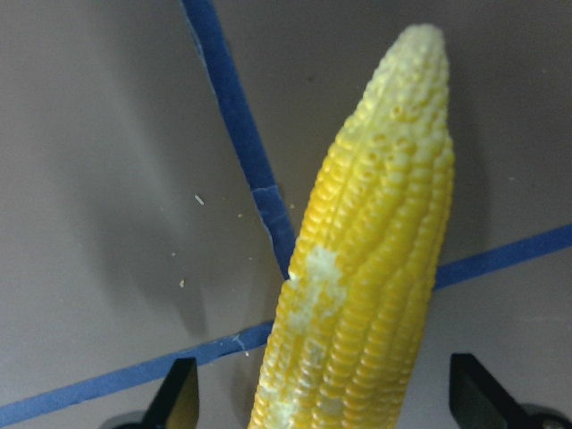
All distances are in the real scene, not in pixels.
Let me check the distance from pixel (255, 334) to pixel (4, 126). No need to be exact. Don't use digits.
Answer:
twelve centimetres
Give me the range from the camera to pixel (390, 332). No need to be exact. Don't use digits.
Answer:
twelve centimetres
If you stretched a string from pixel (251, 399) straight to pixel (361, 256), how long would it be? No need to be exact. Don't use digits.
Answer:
ten centimetres
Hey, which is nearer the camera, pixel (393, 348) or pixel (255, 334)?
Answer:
pixel (393, 348)
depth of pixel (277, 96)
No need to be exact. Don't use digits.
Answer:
fifteen centimetres
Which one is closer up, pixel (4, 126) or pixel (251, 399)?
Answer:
pixel (4, 126)
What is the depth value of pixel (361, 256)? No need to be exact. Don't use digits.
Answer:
twelve centimetres
